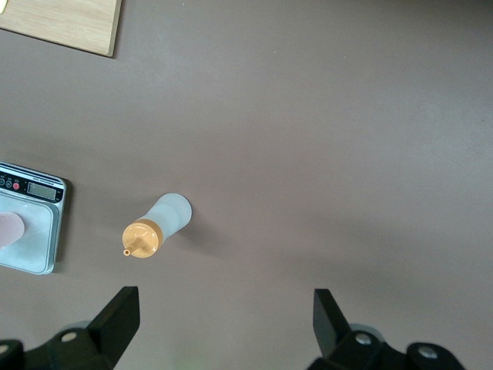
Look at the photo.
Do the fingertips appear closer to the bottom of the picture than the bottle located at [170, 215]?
yes

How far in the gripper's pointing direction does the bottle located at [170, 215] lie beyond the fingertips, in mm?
326

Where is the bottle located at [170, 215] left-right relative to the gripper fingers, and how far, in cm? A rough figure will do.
11 left

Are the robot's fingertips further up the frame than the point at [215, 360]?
yes

